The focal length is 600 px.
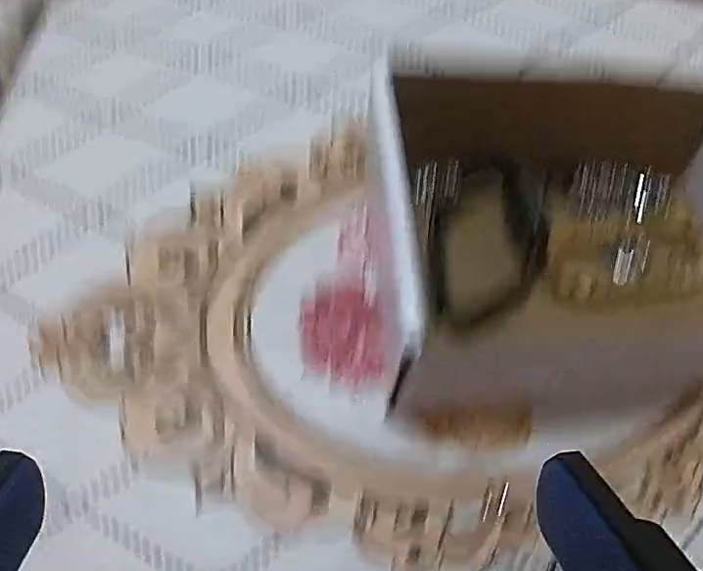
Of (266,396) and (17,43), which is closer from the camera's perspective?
(266,396)

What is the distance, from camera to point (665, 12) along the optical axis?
362mm

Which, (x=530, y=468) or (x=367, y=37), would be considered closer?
(x=530, y=468)

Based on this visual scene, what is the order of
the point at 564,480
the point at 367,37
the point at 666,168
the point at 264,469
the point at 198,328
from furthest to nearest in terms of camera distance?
1. the point at 367,37
2. the point at 666,168
3. the point at 198,328
4. the point at 264,469
5. the point at 564,480

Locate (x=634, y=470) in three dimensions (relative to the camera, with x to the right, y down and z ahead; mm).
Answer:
(116, 74, 217)

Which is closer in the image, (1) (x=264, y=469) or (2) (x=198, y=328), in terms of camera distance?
(1) (x=264, y=469)

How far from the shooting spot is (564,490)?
100 mm

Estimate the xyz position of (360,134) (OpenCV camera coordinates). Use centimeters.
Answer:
(0.5, -7.3, 28.8)

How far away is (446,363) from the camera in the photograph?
17.6cm

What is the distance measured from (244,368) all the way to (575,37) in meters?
0.282

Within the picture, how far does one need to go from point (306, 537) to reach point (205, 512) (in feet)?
0.125

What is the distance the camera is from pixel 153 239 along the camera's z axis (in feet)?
0.838

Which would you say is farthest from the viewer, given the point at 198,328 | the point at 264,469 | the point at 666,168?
the point at 666,168

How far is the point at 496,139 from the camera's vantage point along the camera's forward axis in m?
0.254

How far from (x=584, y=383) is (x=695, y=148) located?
14.6 cm

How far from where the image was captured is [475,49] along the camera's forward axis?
1.060 feet

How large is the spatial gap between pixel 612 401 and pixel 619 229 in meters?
0.081

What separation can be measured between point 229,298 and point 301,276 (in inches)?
1.22

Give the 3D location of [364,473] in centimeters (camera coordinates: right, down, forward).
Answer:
(0.6, 6.9, 21.4)

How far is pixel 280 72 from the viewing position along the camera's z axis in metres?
0.307

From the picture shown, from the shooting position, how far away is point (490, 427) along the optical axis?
0.224 metres

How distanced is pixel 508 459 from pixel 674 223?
14.4 centimetres

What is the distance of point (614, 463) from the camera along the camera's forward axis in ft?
0.715
